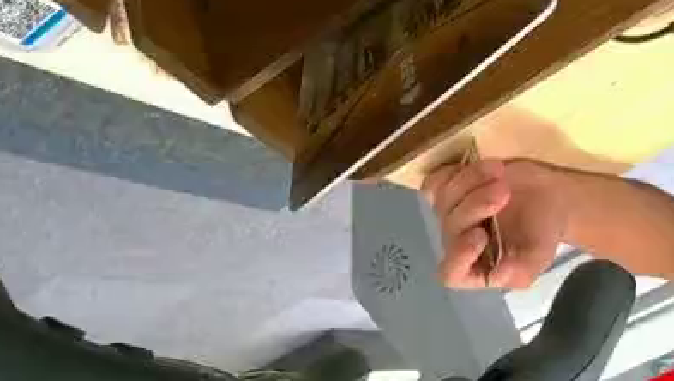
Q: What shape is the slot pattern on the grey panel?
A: A round, radiating swirl
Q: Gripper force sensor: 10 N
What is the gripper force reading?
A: The gripper force reading is 10 N.
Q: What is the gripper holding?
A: The gripper doesn't appear to be holding anything.
Q: Camera distance of the point near (421, 48)?
A: I'd say 12 cm.
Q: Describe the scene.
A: A person's hand reaches in from the right, holding a thin, flat object beside some brown, box-like items. A grey panel with a round pattern of slots sits below the hand, and dark gripper parts show along the bottom edge. The surfaces behind are pale grey and light yellow.
